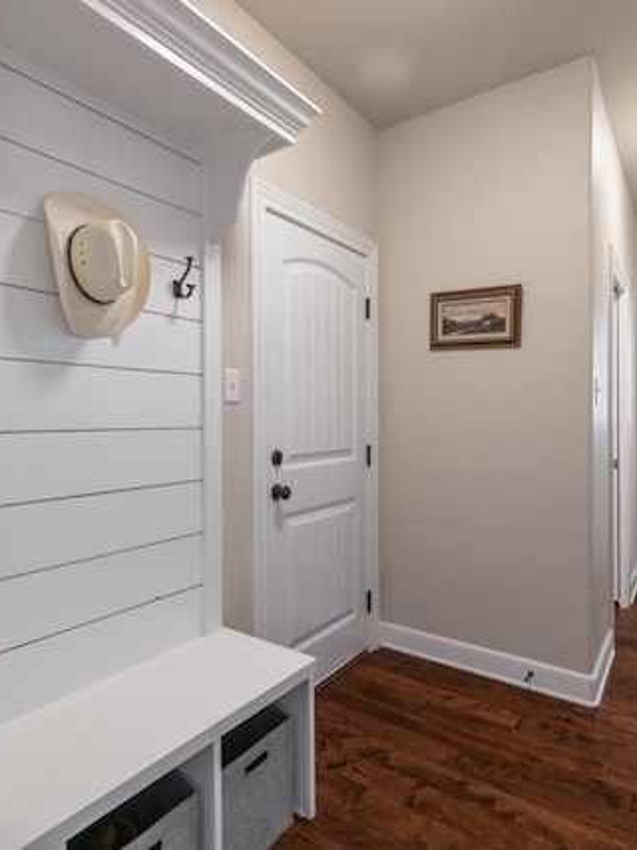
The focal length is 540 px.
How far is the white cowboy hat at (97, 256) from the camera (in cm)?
129.8
